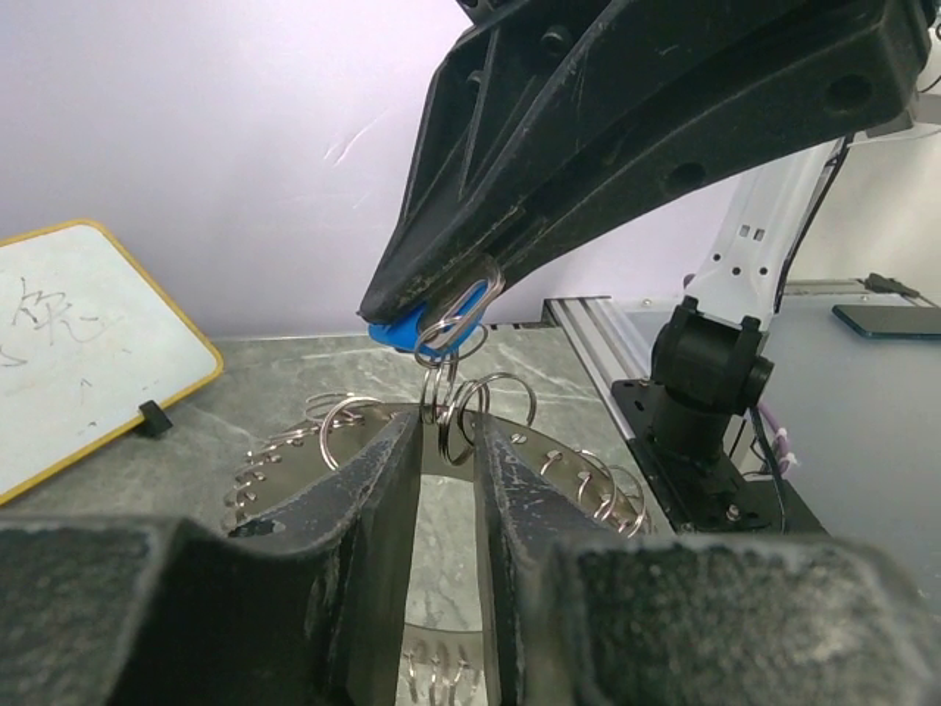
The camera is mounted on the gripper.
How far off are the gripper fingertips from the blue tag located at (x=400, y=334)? Roughly 3 centimetres.
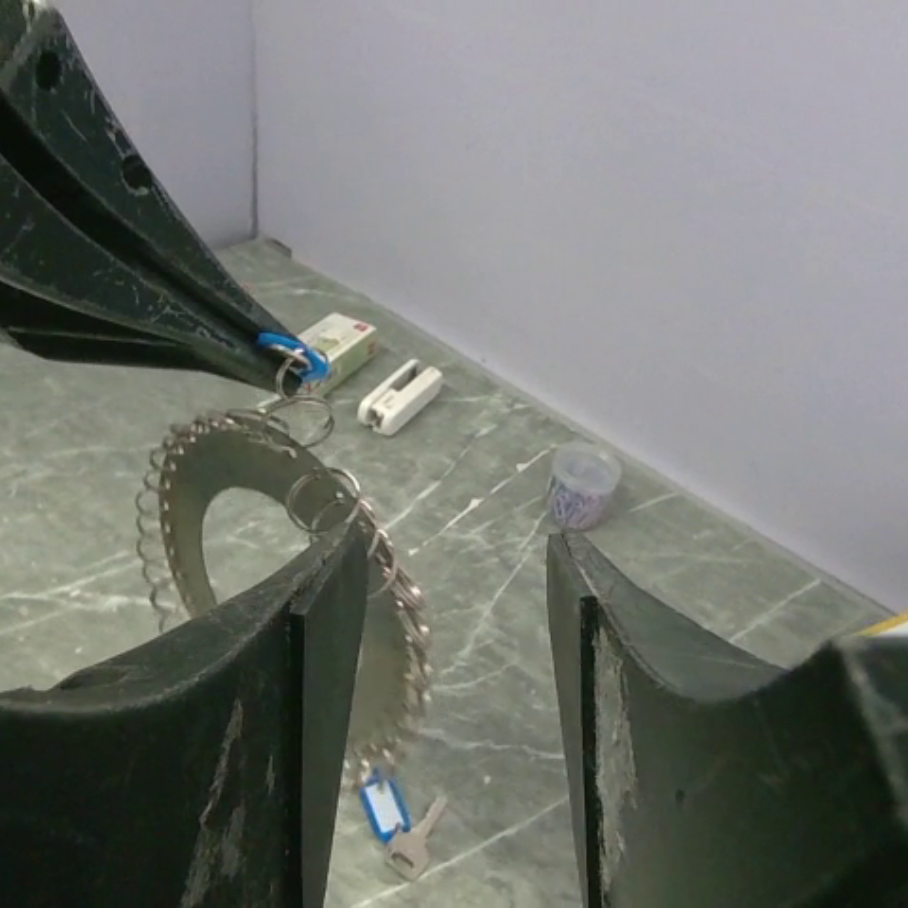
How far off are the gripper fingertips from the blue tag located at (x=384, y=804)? Roughly 36 centimetres.
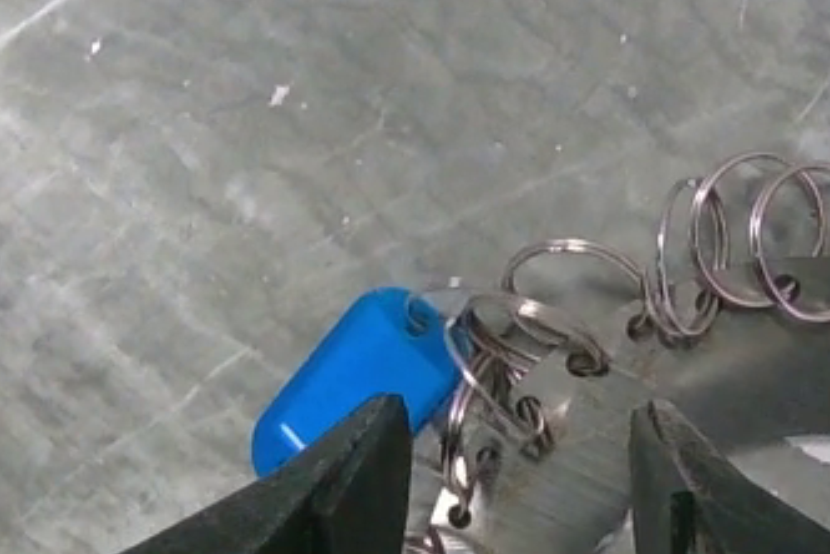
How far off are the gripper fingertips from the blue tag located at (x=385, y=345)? Roughly 3 centimetres.
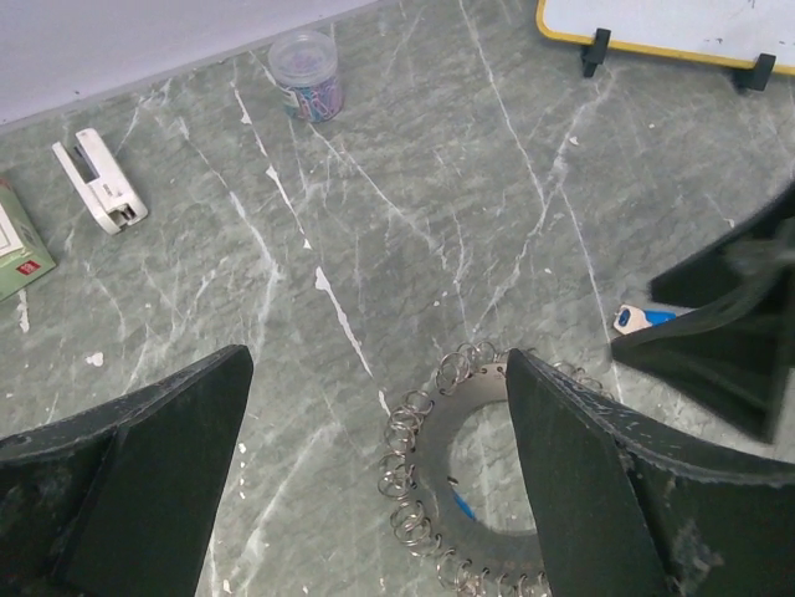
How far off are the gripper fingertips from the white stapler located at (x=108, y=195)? Roughly 35 centimetres.
